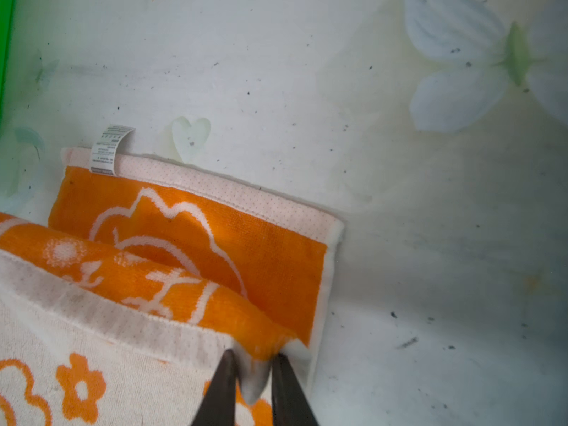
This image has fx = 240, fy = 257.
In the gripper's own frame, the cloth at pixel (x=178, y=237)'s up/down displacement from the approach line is 0.5 centimetres up.
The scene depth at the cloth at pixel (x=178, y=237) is 16.7 centimetres.
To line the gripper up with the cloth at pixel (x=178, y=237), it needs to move 5.0 centimetres left.
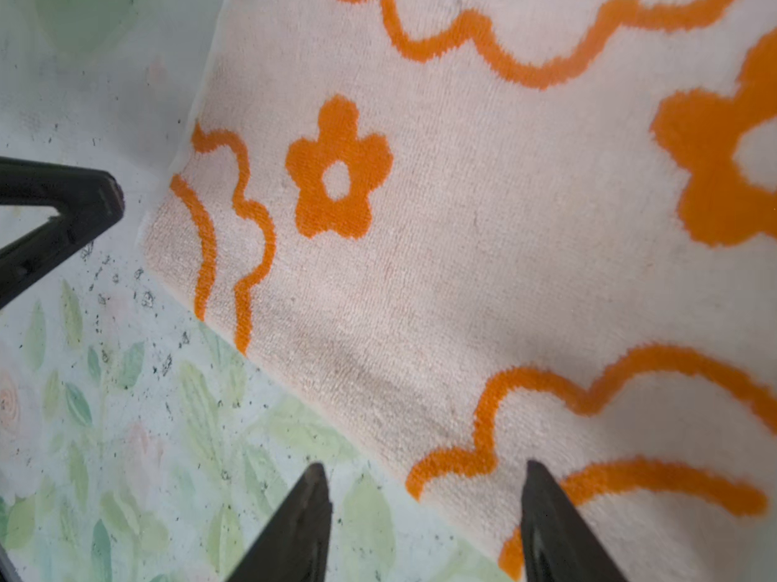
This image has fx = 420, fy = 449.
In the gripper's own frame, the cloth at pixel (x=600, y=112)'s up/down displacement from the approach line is 6.6 centimetres up.
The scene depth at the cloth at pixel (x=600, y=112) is 11.7 centimetres.
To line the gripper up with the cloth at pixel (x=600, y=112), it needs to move 5.1 centimetres right.
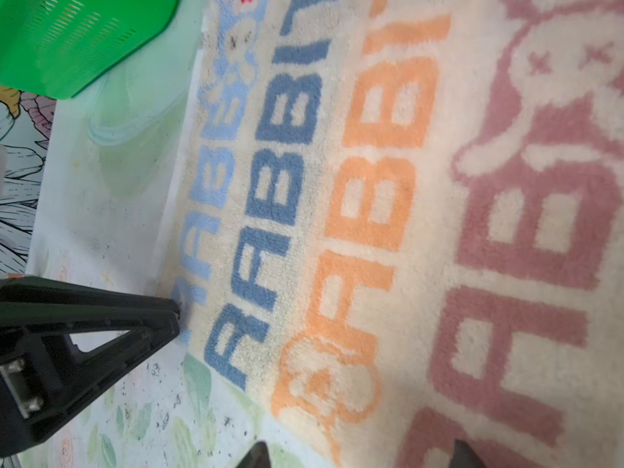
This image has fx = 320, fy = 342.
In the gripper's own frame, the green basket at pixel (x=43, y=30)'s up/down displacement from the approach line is 14.0 centimetres up.
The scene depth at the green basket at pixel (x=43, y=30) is 26.8 centimetres.
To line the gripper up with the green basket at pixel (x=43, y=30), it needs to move 26.0 centimetres left.
